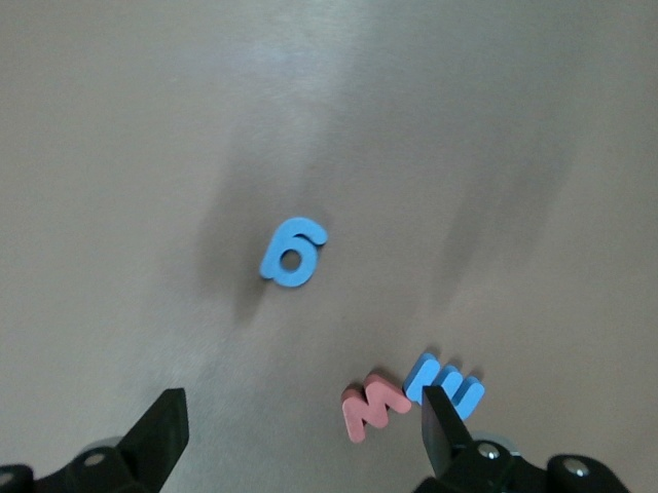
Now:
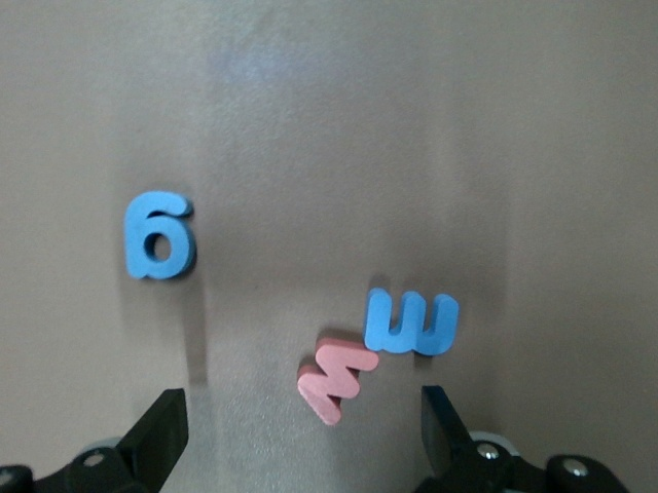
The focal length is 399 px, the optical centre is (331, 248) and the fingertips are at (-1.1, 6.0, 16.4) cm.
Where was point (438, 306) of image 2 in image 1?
[470, 386]
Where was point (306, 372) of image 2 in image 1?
[353, 396]
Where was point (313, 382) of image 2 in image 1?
[355, 405]
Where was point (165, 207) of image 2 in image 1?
[310, 235]
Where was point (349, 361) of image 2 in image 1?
[389, 400]
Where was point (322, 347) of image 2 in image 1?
[374, 382]
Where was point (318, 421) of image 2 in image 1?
[345, 436]
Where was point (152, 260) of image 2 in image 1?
[282, 269]
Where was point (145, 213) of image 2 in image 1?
[294, 232]
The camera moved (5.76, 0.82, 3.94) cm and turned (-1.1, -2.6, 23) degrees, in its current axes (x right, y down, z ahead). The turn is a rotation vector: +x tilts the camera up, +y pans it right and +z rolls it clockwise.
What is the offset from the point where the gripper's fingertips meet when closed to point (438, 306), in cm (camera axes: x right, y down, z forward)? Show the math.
Same point in image 1: (470, 386)
Lens distortion: small
Without the rotation = (470, 386) rotated by (1.1, 2.6, -23) degrees = (532, 311)
Shift in x = 532 − 438 = 94 px
Pixels from centre = 532 − 331 = 201 px
Depth = (focal length × move right − pixels from centre × move ahead) / shift = (399 × 5.76 − 201 × 3.94) / 94 = (2298.24 − 791.94) / 94 = 1506.3 / 94 = 16.0 cm
Right of the camera = (x − centre x) × depth / focal length = (438 − 331) × 16.0 / 399 = 4.3 cm
Down from the camera = (y − centre y) × depth / focal length = (306 − 248) × 16.0 / 399 = 2.3 cm
From the fingertips = (right, down, depth) − fingertips = (4.3, 2.3, 16.0) − (-1.1, 6.0, 16.4) = (5.4, -3.7, -0.4) cm
Would closing now pinch that exact spot? no
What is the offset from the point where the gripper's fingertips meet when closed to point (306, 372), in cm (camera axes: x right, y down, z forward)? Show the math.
Same point in image 1: (353, 396)
Lens distortion: small
Without the rotation = (353, 396) rotated by (1.1, 2.6, -23) degrees = (425, 365)
Shift in x = 425 − 306 = 119 px
Pixels from centre = 425 − 331 = 94 px
Depth = (focal length × move right − pixels from centre × move ahead) / shift = (399 × 5.76 − 94 × 3.94) / 119 = (2298.24 − 370.36) / 119 = 1927.88 / 119 = 16.2 cm
Right of the camera = (x − centre x) × depth / focal length = (306 − 331) × 16.2 / 399 = -1.0 cm
Down from the camera = (y − centre y) × depth / focal length = (372 − 248) × 16.2 / 399 = 5.0 cm
From the fingertips = (right, down, depth) − fingertips = (-1.0, 5.0, 16.2) − (-1.1, 6.0, 16.4) = (0.1, -1.0, -0.2) cm
Would closing now pinch that exact spot? yes
